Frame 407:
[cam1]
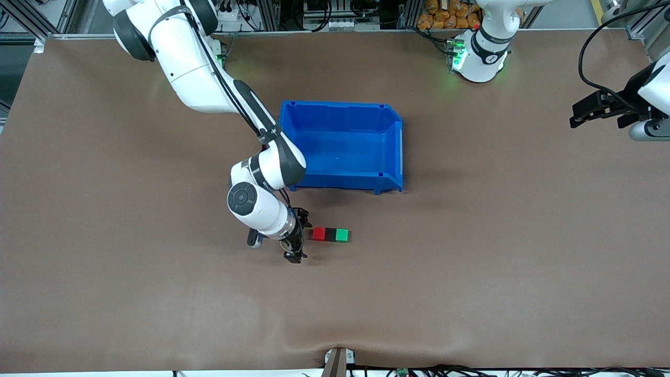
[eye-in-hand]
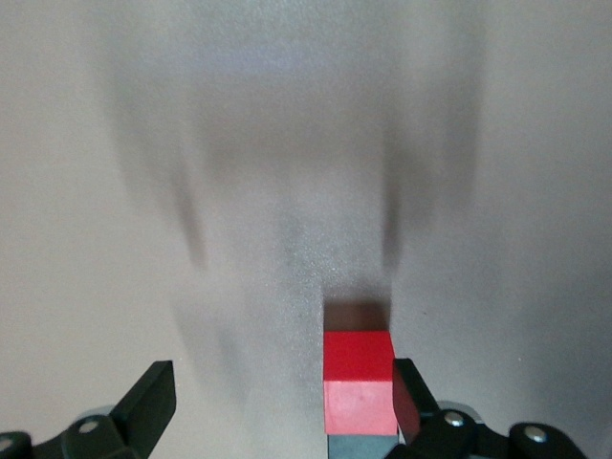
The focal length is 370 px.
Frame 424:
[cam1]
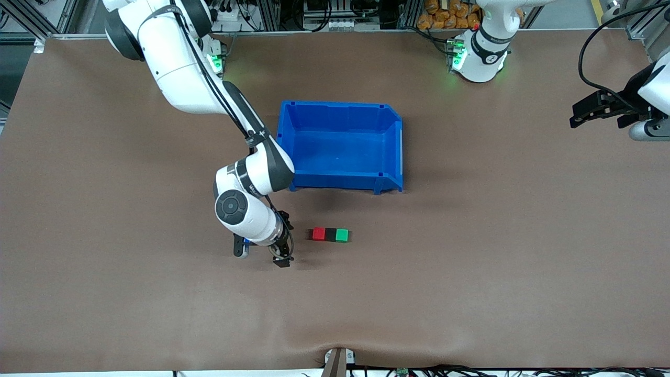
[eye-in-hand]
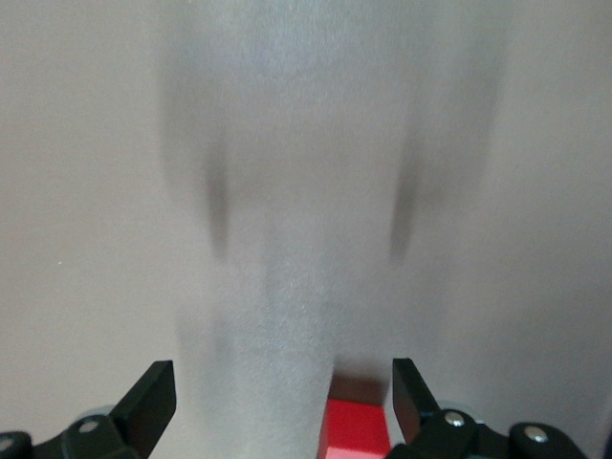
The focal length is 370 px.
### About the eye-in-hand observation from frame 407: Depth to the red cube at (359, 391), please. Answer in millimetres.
166 millimetres.

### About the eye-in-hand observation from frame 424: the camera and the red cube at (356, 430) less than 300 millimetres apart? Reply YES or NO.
YES.

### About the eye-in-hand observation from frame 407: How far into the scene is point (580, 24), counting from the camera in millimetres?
139 millimetres.

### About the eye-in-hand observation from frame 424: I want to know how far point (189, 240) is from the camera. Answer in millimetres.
198 millimetres.

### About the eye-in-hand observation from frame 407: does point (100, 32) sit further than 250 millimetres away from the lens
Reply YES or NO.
NO.

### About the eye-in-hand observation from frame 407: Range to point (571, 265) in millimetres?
178 millimetres.

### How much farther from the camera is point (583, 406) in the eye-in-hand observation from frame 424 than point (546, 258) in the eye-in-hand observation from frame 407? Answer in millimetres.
44 millimetres.

